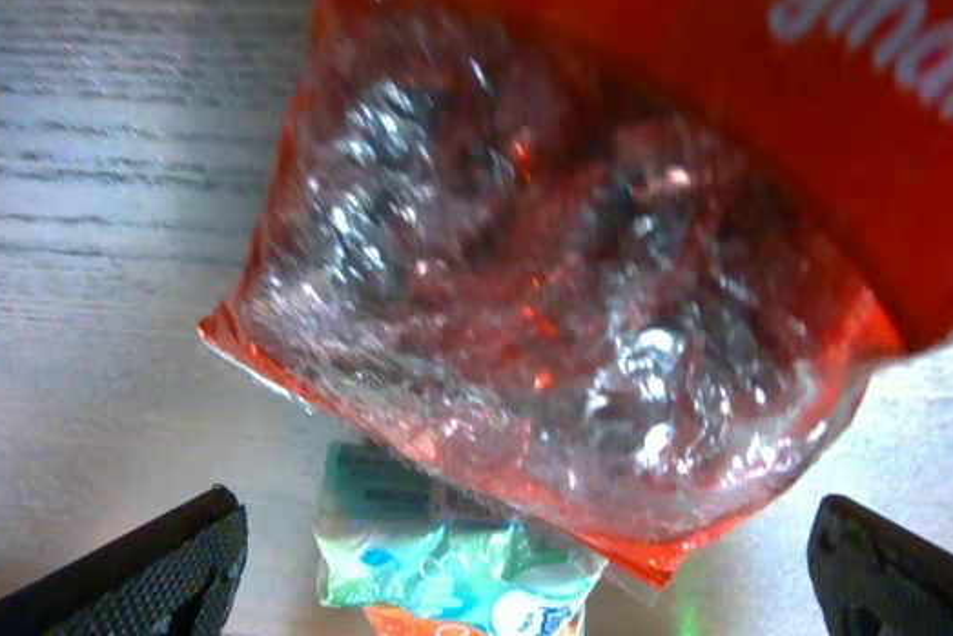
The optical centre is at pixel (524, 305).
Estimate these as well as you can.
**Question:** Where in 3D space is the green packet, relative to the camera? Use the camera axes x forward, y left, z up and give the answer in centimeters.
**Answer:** (13.9, 2.4, -5.9)

